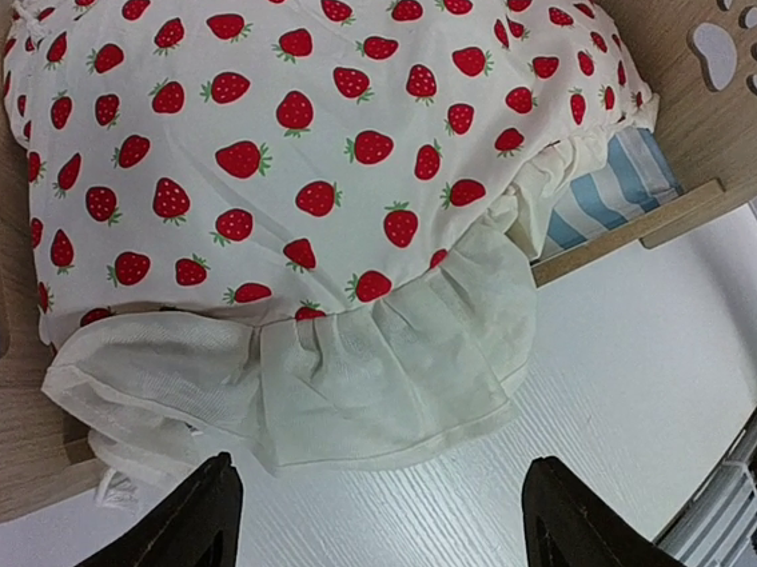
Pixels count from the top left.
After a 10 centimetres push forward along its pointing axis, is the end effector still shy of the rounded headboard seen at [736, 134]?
Yes
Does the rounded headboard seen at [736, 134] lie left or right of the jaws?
Right
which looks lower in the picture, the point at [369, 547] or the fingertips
The point at [369, 547]
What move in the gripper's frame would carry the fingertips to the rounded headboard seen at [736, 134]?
Right: 25.2 centimetres, up: 5.7 centimetres, forward: 20.5 centimetres
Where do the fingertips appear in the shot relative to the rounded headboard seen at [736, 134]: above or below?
Below
